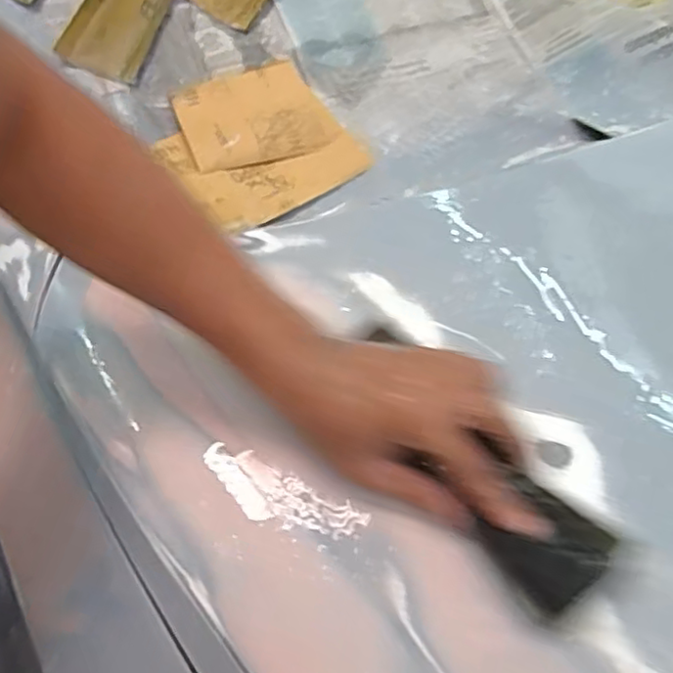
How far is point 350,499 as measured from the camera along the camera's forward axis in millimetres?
435

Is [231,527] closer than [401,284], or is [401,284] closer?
[231,527]

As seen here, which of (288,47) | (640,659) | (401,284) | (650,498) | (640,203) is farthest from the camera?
(288,47)

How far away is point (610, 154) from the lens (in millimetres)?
673

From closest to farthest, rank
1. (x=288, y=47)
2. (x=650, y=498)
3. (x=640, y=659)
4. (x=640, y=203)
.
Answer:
(x=640, y=659), (x=650, y=498), (x=640, y=203), (x=288, y=47)

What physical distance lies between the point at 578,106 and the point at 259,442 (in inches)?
21.45

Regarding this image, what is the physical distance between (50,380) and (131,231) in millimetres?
177

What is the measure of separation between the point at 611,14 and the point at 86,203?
0.702 metres

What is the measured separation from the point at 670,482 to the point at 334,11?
1.924 ft

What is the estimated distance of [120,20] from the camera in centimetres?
67.9

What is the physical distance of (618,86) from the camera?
757mm

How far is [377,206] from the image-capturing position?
2.023 feet

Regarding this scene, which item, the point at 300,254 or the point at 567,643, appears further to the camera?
the point at 300,254

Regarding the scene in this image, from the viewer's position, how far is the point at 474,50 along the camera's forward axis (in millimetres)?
761

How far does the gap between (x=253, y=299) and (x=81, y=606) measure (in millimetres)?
262

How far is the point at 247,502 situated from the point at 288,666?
0.102 meters

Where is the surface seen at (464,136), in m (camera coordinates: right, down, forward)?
(0.133, -0.215, 0.705)

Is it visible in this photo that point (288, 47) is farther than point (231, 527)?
Yes

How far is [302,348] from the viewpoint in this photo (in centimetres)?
40.4

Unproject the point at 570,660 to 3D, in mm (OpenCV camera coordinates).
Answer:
(134, 190, 392)

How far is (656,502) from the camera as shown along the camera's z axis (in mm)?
450

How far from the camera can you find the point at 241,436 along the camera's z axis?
45.5 cm

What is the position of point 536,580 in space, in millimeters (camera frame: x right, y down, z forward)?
(118, 148, 403)
